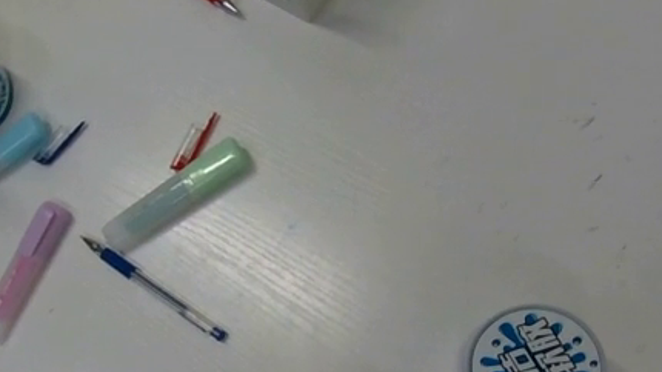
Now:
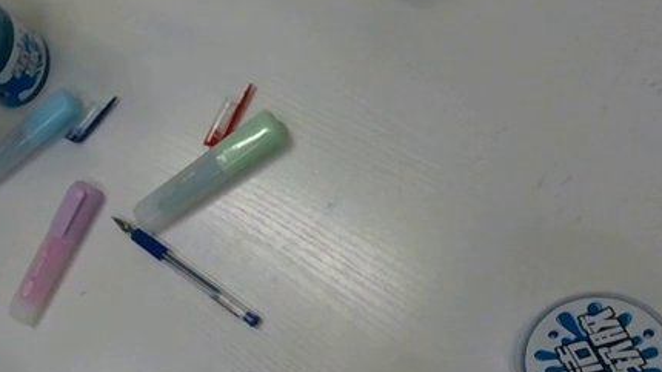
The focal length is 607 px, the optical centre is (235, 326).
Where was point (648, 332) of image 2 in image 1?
[577, 339]
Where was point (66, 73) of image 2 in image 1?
[34, 99]
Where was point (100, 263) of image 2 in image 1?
[69, 281]
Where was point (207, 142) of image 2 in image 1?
[173, 166]
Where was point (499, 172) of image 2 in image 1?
[444, 197]
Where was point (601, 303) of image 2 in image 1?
[536, 314]
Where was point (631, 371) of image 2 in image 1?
out of view
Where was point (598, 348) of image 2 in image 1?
[534, 354]
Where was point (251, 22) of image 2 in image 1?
[215, 55]
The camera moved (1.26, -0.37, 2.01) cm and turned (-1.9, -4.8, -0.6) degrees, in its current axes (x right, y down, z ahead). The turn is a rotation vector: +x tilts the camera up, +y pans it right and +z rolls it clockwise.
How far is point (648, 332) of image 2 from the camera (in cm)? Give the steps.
Same point in image 1: (577, 339)
Lens distortion: too large to triangulate
Depth ≈ 25.6 cm
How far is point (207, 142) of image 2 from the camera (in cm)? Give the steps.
Same point in image 1: (173, 166)
Lens distortion: small
Without the rotation = (173, 166) rotated by (1.9, 4.8, 0.6) degrees = (226, 145)
Shift in x = 226 - 207 = 19 px
Pixels from centre = 226 - 235 = -9 px
Depth = (focal length * move right - pixels from centre * move ahead) / shift = (607 * 1.26 - (-9) * 2.01) / 19 = (764.82 - (-18.09)) / 19 = 782.91 / 19 = 41.2 cm
